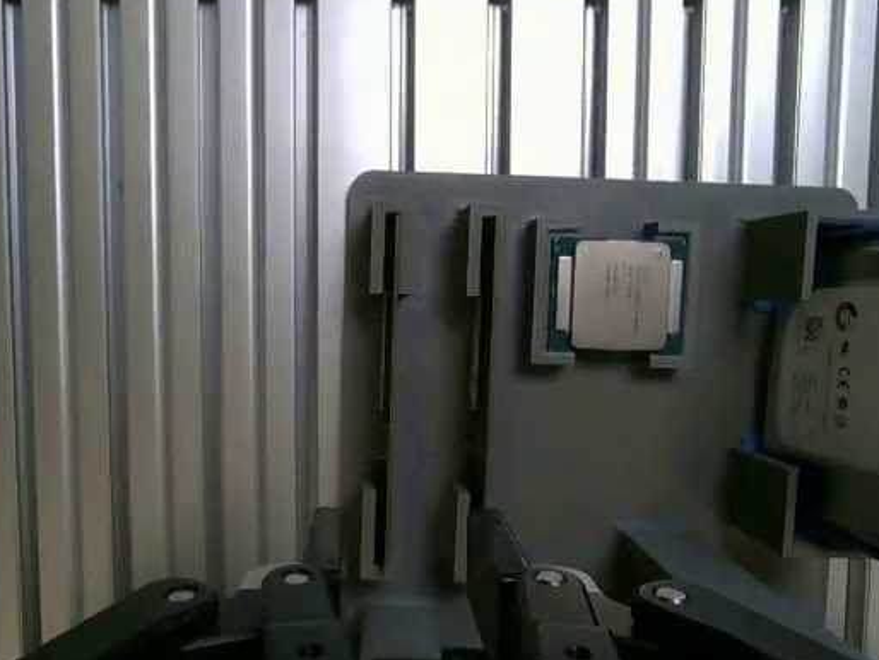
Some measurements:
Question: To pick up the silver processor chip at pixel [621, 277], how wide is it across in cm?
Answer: Just about 3.7 cm.

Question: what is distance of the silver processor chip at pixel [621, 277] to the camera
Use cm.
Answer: Close to 25.9 cm.

